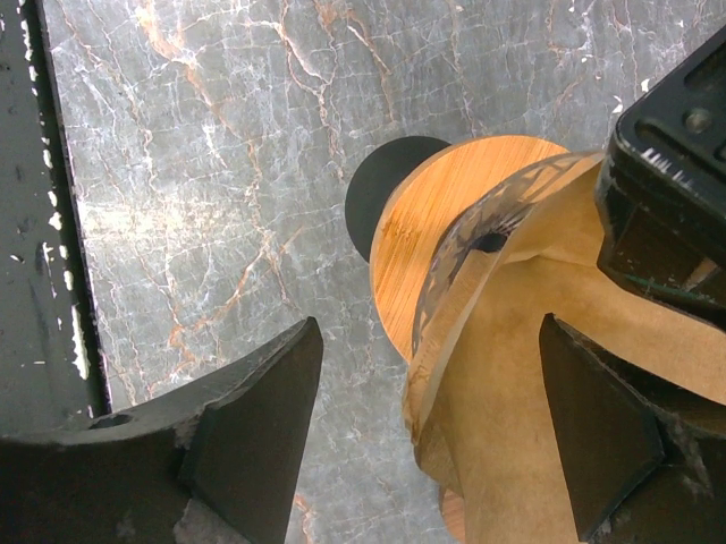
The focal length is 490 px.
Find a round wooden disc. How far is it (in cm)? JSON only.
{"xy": [469, 167], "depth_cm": 16.9}
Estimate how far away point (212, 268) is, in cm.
29.4
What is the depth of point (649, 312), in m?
0.156
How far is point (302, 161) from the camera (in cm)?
29.0
